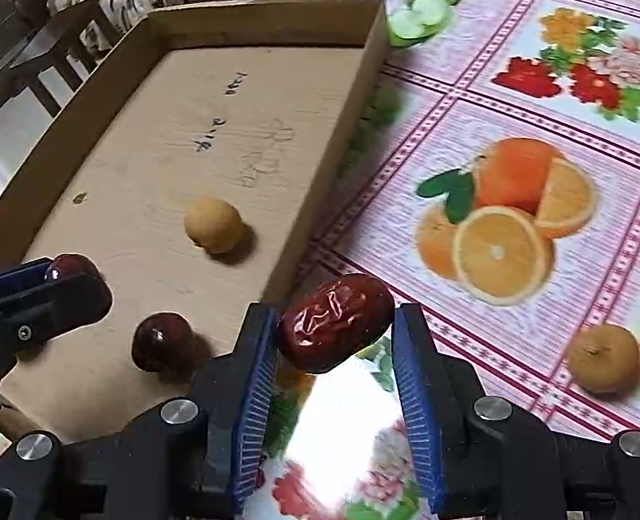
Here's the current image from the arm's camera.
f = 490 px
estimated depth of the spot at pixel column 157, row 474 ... 68 mm
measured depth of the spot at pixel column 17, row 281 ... 173 mm
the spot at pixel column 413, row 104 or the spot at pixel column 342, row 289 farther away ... the spot at pixel column 413, row 104
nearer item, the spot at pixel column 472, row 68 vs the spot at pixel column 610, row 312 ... the spot at pixel column 610, row 312
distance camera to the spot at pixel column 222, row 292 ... 230 mm
